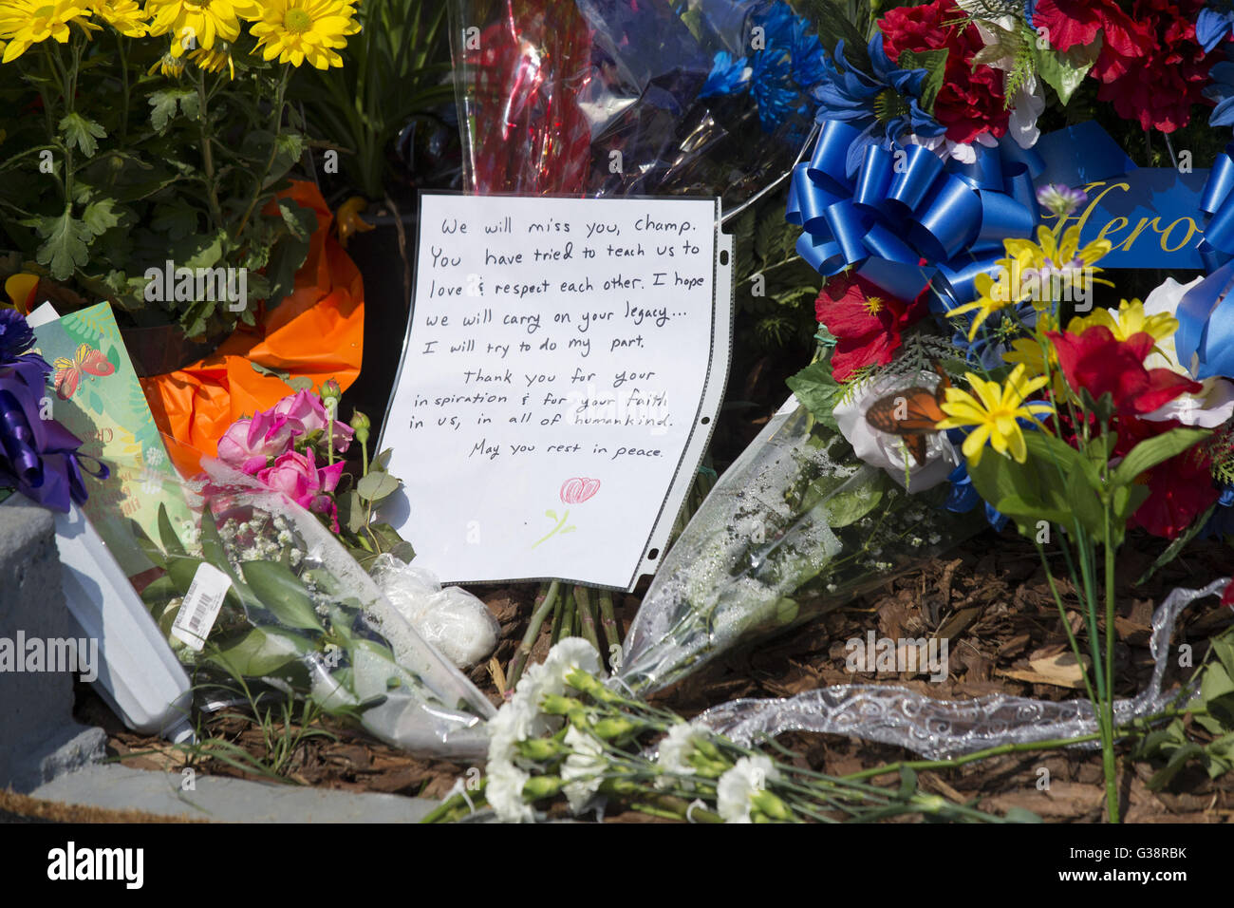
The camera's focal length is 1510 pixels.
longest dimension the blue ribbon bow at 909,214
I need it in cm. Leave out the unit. 16.2
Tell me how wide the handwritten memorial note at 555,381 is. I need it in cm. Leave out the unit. 23.2
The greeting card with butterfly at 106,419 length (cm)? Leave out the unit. 19.2
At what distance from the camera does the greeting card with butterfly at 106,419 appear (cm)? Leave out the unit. 104.5
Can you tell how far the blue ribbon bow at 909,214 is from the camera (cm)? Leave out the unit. 98.4
